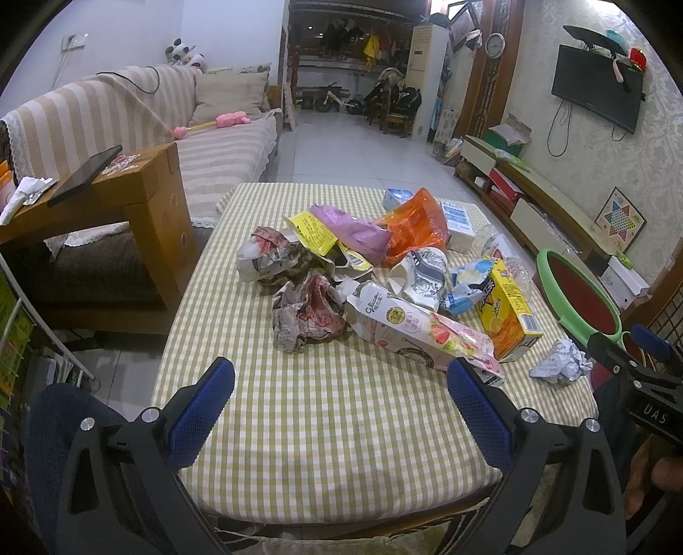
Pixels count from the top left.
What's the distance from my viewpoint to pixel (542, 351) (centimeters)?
28.2
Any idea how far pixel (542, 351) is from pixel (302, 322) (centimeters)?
32.4
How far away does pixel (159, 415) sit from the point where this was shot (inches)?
2.4
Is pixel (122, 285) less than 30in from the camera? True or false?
true
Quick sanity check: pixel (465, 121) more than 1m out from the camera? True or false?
true
